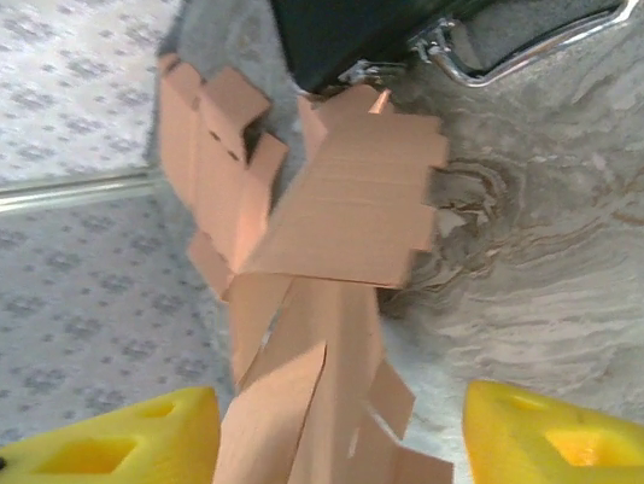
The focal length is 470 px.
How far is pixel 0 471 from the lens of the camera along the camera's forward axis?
64mm

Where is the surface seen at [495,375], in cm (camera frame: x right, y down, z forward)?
(11.6, 8.9, 31.2)

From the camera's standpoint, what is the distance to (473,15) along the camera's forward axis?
0.266 meters

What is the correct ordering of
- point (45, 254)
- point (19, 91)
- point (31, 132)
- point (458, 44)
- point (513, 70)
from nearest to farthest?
point (513, 70) < point (458, 44) < point (19, 91) < point (31, 132) < point (45, 254)

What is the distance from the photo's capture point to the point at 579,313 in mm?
255

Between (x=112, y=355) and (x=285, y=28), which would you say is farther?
(x=112, y=355)

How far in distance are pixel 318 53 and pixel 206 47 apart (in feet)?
1.037

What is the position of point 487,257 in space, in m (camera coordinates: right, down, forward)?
(0.105, 0.010, 0.296)

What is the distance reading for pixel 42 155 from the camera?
731 millimetres

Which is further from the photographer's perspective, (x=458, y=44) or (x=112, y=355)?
(x=112, y=355)

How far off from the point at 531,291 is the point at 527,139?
0.089 metres

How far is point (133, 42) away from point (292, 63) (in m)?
0.410

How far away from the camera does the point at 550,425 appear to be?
72 mm

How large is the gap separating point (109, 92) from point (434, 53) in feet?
1.847

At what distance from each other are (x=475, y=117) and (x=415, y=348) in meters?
0.182

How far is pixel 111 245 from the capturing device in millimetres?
804

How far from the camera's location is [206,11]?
53.0 cm

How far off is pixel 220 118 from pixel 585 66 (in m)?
0.353

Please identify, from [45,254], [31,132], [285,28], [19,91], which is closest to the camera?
[285,28]

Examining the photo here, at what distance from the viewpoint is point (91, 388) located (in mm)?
690

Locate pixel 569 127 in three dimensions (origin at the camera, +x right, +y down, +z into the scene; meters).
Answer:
(0.129, -0.060, 0.238)

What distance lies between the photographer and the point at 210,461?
3.59 inches
